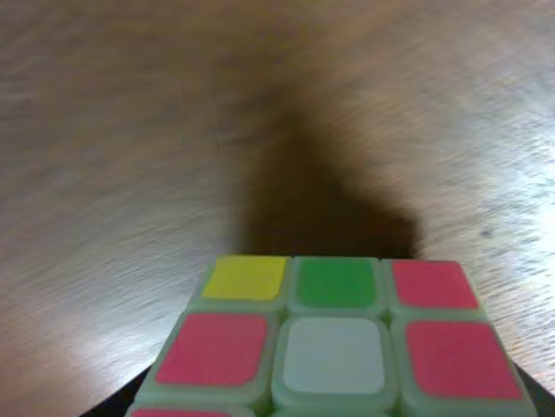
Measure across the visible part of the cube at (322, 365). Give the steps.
Real size ≈ 1.9 cm
Endpoints: (274, 365), (393, 365)
Size in the image = 393 − 274 = 119 px
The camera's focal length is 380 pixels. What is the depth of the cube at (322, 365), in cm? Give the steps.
Distance from the camera = focal length × real size ÷ size in the image = 380 × 1.9 ÷ 119 = 6.1 cm
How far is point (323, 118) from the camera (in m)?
0.081
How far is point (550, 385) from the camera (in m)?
0.116
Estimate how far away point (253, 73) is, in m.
0.077
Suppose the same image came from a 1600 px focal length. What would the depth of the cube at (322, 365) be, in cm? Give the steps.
Distance from the camera = focal length × real size ÷ size in the image = 1600 × 1.9 ÷ 119 = 25.5 cm
